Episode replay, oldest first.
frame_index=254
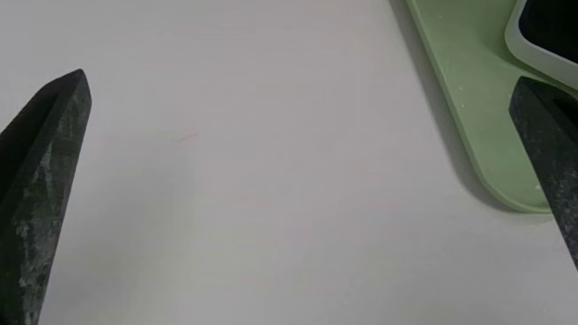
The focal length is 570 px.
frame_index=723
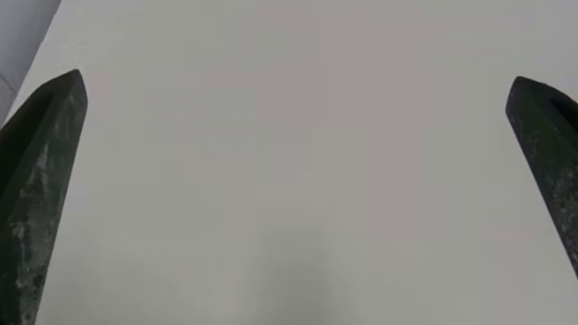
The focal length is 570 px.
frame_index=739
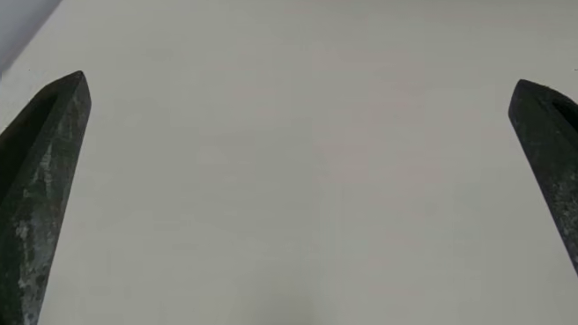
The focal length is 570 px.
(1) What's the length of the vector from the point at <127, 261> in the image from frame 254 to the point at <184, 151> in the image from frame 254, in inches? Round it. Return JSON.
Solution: {"value_in": 3}
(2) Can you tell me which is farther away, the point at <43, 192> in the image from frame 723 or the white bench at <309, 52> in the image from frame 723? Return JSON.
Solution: {"value": "white bench at <309, 52> in the image from frame 723"}
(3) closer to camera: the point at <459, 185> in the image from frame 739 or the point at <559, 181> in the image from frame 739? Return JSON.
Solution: {"value": "point at <559, 181> in the image from frame 739"}
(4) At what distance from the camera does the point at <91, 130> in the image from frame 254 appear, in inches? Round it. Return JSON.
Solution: {"value_in": 13}
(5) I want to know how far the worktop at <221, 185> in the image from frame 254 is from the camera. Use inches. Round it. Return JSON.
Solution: {"value_in": 12}
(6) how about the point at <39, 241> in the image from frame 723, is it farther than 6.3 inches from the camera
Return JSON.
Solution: {"value": false}
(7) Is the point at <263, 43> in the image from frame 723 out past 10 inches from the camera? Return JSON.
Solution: {"value": true}
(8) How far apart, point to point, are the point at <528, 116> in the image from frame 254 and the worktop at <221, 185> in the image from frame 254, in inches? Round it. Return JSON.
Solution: {"value_in": 8}
